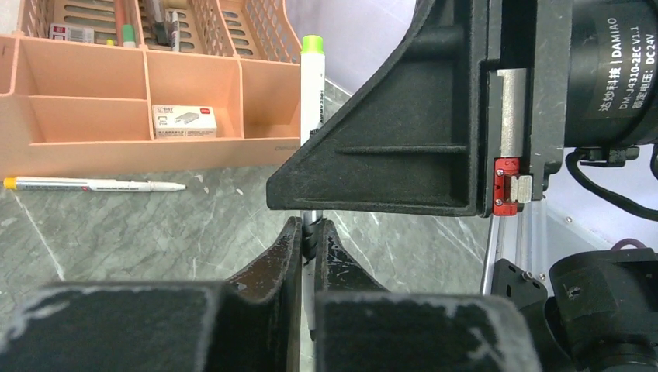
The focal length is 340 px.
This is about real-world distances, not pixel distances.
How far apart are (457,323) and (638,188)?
622mm

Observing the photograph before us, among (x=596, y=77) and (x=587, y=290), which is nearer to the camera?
(x=596, y=77)

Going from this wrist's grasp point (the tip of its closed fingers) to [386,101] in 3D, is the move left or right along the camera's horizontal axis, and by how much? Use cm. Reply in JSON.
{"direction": "right", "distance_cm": 2.8}

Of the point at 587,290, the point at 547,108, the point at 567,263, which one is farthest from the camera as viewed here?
the point at 567,263

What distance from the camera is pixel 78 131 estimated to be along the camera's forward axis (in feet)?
0.924

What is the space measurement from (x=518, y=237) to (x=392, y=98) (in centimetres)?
42.8

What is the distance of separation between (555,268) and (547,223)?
264mm

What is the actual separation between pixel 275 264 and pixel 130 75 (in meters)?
0.279

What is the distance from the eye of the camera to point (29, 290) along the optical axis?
0.745 feet

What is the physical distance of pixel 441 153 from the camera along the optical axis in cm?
12.3

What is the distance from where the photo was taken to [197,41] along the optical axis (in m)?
0.449

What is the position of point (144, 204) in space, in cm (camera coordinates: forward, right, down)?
(29.3, -16.2, 1.4)

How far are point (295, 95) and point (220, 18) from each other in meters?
0.112

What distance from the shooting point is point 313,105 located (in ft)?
0.456

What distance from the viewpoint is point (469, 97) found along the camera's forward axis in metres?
0.111

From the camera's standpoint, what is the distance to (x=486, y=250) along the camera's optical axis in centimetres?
42.4

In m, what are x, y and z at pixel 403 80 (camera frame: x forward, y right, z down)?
(0.123, 0.028, -0.040)

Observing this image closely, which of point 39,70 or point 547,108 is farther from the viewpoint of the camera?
point 39,70

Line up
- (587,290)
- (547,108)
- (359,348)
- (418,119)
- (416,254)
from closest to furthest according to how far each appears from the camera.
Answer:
(359,348), (547,108), (418,119), (587,290), (416,254)

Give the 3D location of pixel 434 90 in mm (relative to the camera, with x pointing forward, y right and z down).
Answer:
(122, 39, -36)

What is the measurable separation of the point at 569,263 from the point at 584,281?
19 mm

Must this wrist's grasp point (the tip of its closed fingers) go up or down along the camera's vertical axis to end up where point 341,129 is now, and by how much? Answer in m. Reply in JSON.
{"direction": "up", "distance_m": 0.041}

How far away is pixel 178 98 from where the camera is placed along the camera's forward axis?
32.5cm

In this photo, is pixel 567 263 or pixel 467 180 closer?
pixel 467 180

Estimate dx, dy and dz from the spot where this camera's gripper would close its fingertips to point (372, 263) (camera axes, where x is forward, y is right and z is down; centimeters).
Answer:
(19.7, 5.2, 6.0)

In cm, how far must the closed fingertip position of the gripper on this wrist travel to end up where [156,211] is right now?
20.5

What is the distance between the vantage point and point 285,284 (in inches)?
3.04
